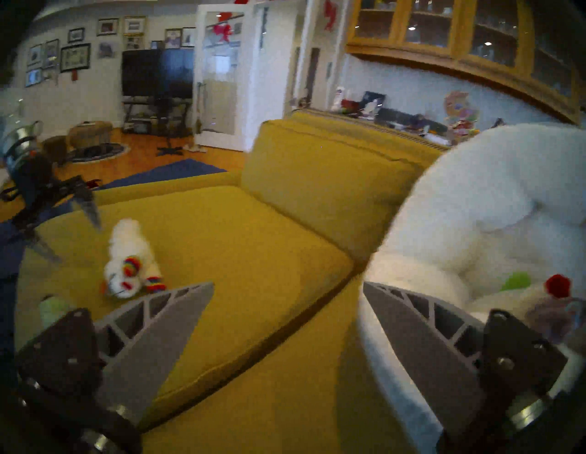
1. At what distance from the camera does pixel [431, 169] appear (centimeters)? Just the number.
32
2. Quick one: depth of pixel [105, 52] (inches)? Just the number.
119
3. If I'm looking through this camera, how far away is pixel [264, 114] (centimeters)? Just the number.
337
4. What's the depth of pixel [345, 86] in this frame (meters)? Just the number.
2.00
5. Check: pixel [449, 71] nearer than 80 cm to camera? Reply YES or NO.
NO.
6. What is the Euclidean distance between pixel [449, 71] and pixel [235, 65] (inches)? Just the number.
110
